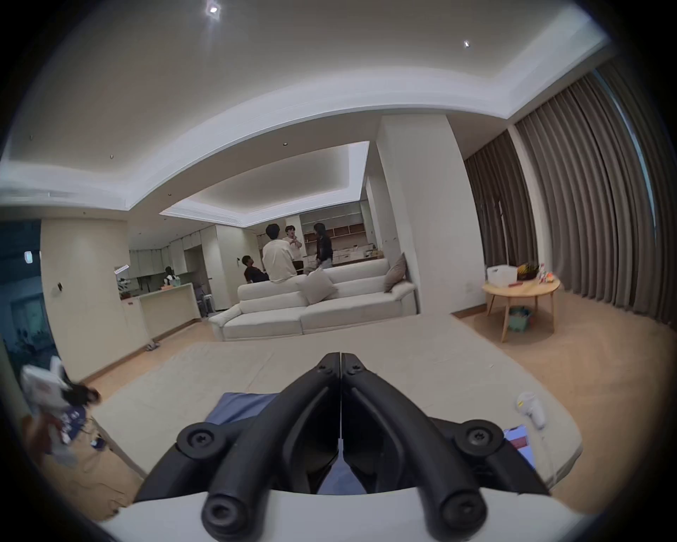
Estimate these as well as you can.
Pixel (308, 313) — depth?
I'd say 223.6 centimeters.
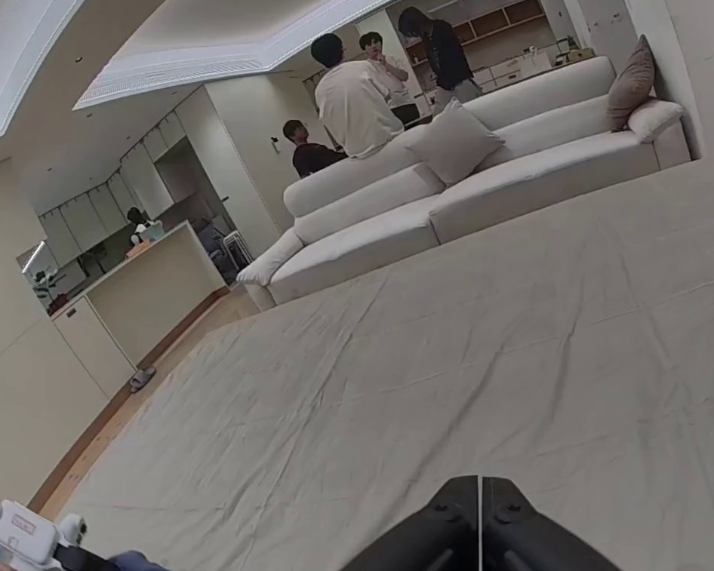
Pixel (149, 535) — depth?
I'd say 66.1 centimeters.
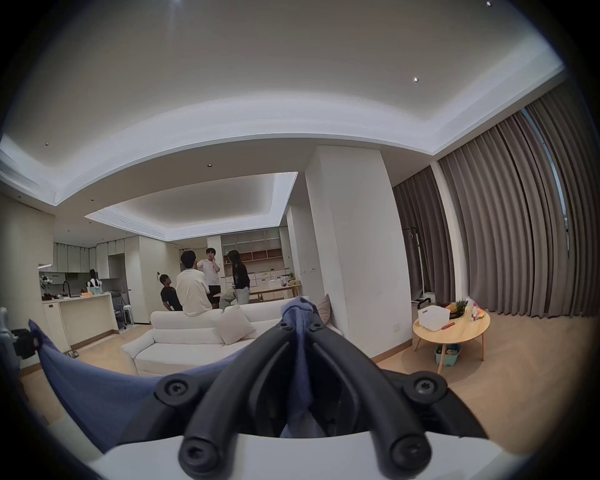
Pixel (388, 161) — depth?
I'd say 212.4 centimeters.
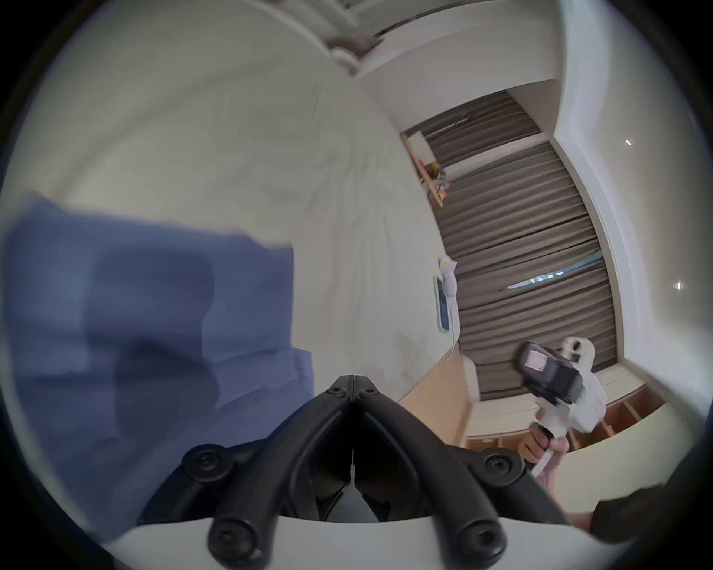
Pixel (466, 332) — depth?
I'd say 263.4 centimeters.
